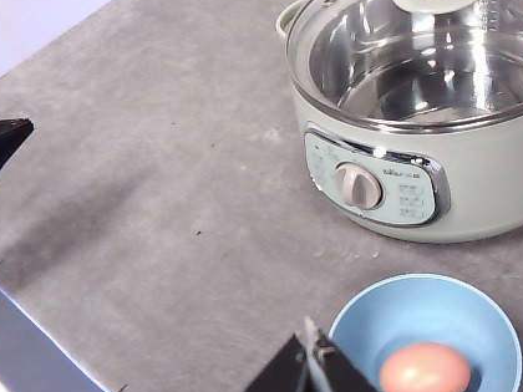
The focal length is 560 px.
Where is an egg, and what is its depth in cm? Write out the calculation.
Location: (426, 376)
Opposite edges: (379, 375), (470, 375)
Size in pixels = 470 - 379 = 91 px
Real size ≈ 5.9 cm
Depth = focal length * real size / size in pixels = 560 * 5.9 / 91 = 36.3 cm
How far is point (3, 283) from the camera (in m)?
0.547
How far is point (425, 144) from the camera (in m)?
0.363
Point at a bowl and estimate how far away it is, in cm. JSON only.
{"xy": [415, 308], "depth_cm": 39.9}
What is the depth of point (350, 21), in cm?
47.8
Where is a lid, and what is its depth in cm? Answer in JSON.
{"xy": [379, 65], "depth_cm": 50.6}
